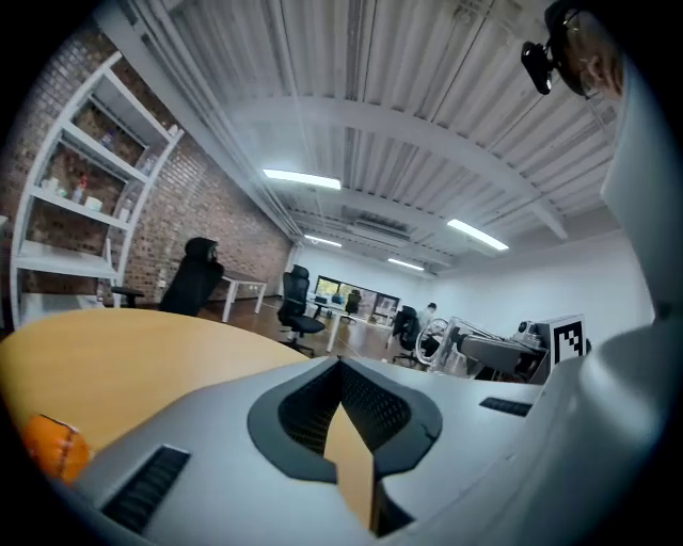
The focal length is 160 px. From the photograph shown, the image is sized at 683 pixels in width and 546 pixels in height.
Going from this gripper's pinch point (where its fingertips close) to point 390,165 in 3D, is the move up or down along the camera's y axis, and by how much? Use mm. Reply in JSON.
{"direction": "up", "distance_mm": 1503}

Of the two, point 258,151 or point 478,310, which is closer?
point 258,151

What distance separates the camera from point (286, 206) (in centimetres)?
407.6

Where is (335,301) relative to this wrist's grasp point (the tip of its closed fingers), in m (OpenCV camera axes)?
(-0.067, 0.461, 2.686)

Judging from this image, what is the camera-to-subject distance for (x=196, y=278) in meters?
0.772

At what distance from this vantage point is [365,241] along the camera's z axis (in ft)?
14.752

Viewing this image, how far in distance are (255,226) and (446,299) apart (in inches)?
207.60

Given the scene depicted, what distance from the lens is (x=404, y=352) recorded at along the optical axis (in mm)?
3053

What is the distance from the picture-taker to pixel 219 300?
2.721 meters

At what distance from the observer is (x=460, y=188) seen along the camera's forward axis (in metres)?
1.779

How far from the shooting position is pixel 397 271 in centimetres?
463.5

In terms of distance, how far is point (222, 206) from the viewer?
2.241m

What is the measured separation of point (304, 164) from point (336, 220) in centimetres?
192.1

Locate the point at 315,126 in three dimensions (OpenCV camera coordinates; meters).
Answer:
(-0.288, -1.788, 1.565)

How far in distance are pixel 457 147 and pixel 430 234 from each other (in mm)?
2470

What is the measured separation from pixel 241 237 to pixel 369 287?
3.566 meters

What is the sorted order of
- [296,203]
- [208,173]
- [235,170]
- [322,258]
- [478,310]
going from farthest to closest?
[322,258], [296,203], [478,310], [235,170], [208,173]

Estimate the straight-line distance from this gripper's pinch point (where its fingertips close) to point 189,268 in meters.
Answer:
1.172

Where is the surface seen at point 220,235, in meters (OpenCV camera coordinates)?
(-2.048, -0.639, 2.390)

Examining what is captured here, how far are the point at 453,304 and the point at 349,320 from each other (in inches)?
119.88

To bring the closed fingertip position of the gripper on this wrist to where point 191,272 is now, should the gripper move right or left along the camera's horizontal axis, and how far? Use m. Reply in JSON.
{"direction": "left", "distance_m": 0.914}

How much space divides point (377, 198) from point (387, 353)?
2901 mm

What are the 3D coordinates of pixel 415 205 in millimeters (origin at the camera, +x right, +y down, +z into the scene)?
(1355, -1183, 2576)

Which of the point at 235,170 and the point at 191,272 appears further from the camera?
the point at 235,170

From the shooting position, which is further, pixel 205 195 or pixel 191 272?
pixel 205 195

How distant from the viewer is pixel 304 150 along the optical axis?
2.038 metres

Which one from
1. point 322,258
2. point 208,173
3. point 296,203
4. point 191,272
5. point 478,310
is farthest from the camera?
point 322,258
